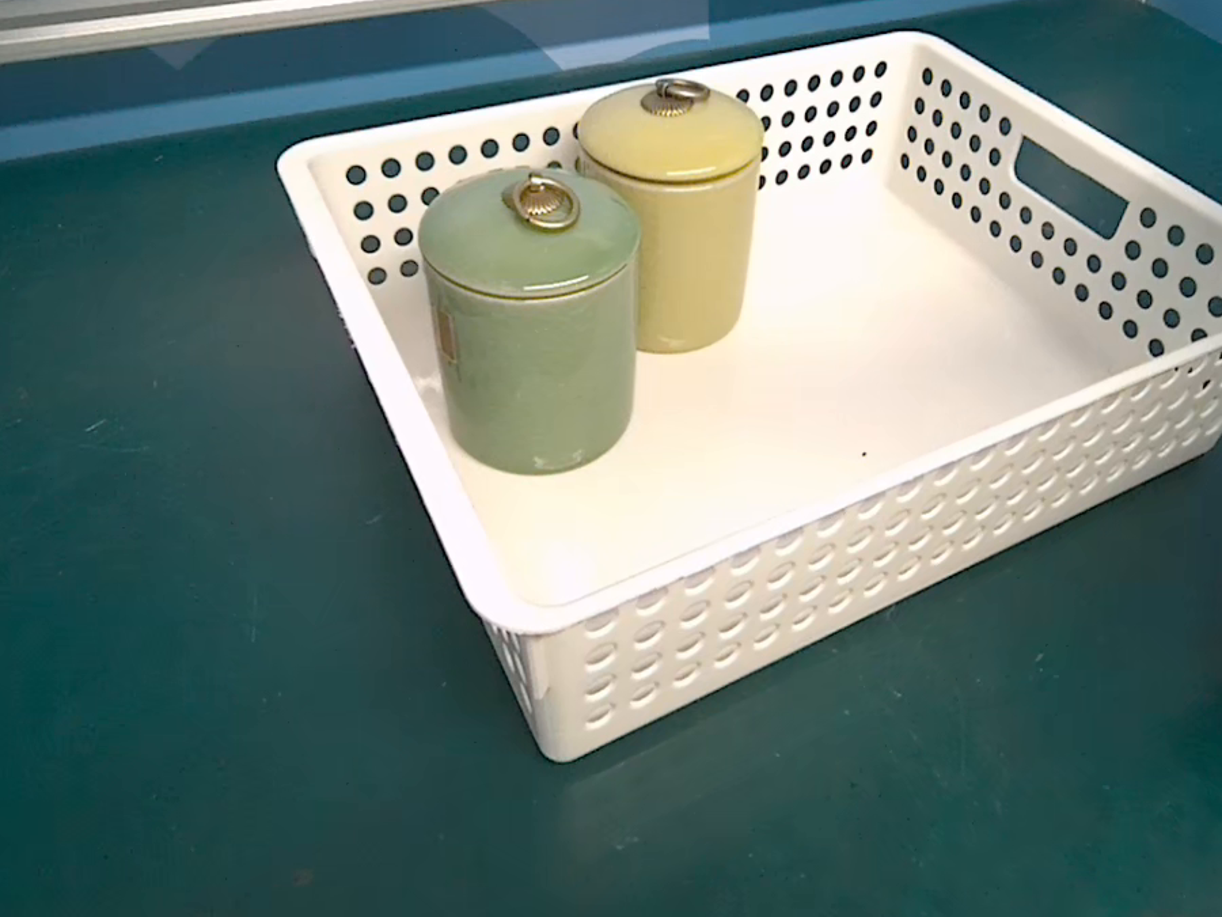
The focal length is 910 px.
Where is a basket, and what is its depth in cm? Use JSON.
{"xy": [1019, 324], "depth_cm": 42.3}
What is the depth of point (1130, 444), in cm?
33.4
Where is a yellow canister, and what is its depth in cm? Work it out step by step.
Position in the image: (665, 136)
Opposite edges: (649, 83), (731, 329)
Apparent span = √((731 - 649)² + (329 - 83)²) = 259 px
Real span ≈ 10.3 cm
Distance from the camera = focal length × real span / apparent span = 910 × 10.3 / 259 = 36.2 cm
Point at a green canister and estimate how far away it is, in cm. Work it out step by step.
Position in the image: (530, 243)
Opposite edges: (524, 173), (544, 471)
Apparent span = √((544 - 524)² + (471 - 173)²) = 299 px
Real span ≈ 10.1 cm
Distance from the camera = focal length × real span / apparent span = 910 × 10.1 / 299 = 30.7 cm
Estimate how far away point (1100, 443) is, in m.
0.317
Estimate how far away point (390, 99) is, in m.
0.569
